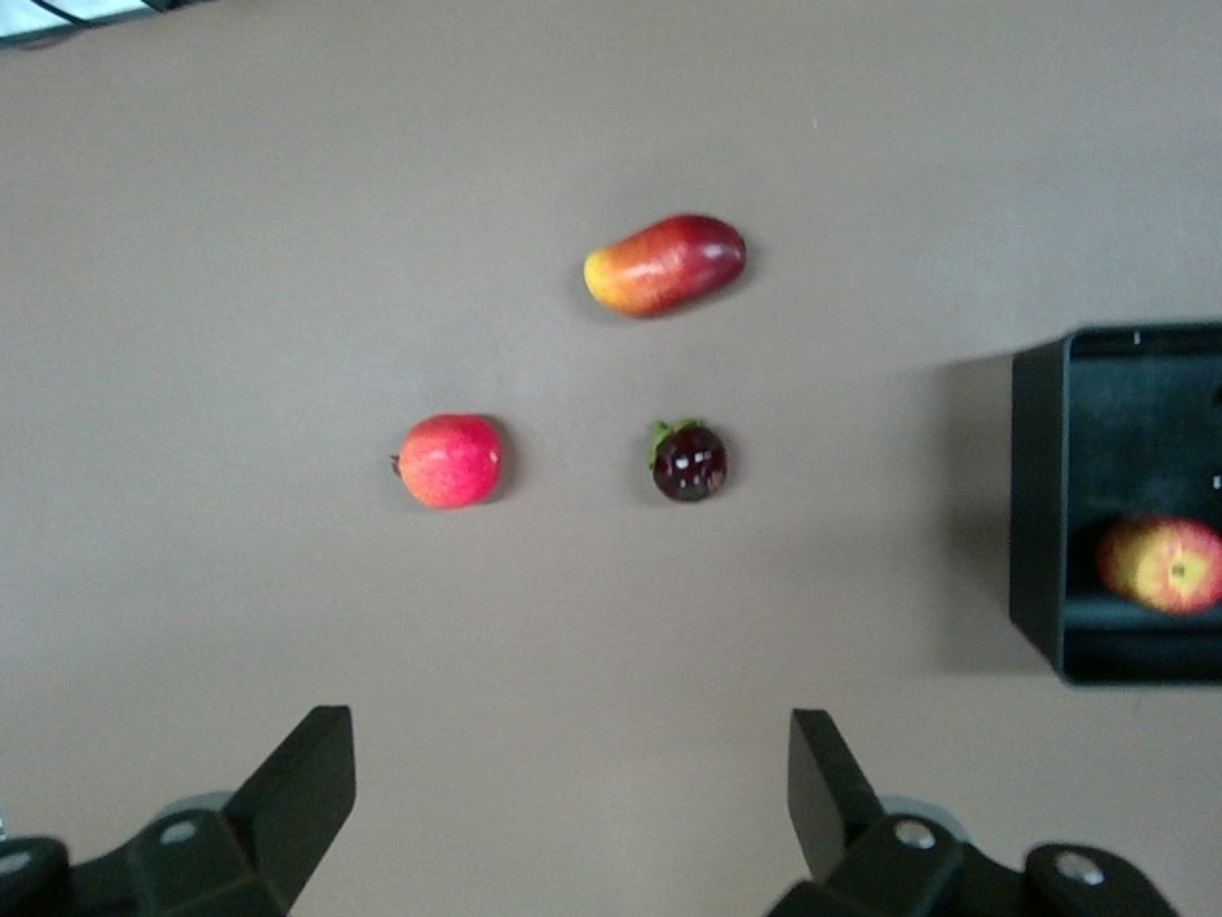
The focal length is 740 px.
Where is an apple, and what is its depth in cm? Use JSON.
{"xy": [1159, 566], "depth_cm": 51.7}
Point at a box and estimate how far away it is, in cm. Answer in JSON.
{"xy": [1037, 497], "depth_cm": 52.7}
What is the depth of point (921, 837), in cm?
10.2
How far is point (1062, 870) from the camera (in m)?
0.095
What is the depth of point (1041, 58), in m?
0.546
